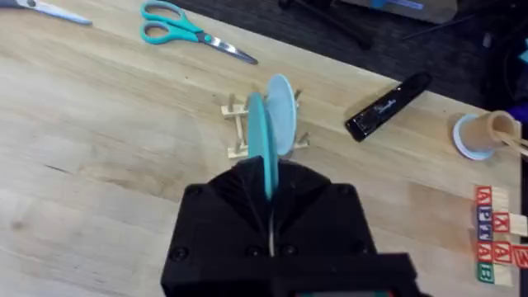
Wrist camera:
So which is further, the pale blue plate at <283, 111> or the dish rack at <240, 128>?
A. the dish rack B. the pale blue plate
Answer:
A. the dish rack
